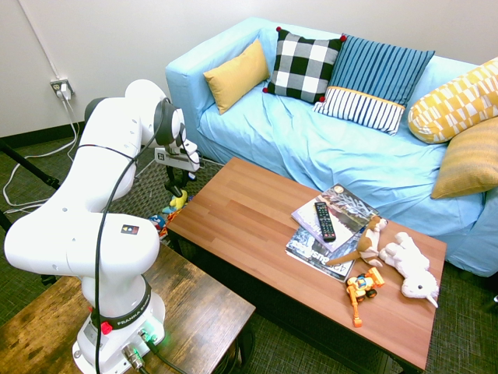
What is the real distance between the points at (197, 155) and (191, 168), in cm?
5.9
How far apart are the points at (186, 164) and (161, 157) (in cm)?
11.9
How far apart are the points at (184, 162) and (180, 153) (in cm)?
5.2
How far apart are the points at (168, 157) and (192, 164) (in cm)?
11.8
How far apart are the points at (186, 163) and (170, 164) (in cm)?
8.3
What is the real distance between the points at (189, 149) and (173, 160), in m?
0.102
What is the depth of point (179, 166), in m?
1.324
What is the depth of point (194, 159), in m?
1.279
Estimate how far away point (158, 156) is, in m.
1.340
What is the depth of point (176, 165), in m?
1.328
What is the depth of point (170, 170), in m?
1.363
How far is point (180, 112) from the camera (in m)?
1.212
